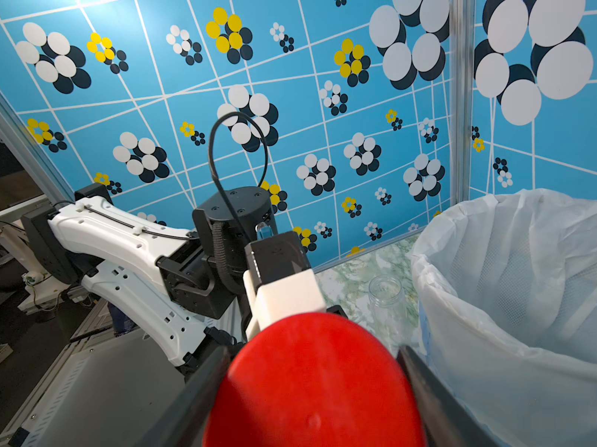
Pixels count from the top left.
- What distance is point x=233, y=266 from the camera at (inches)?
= 8.8
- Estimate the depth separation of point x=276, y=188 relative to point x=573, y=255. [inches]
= 14.7
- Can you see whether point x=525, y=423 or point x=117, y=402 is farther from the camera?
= point x=117, y=402
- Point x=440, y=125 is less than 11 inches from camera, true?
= no
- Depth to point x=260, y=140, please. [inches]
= 24.1
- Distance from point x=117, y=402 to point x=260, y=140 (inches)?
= 24.8
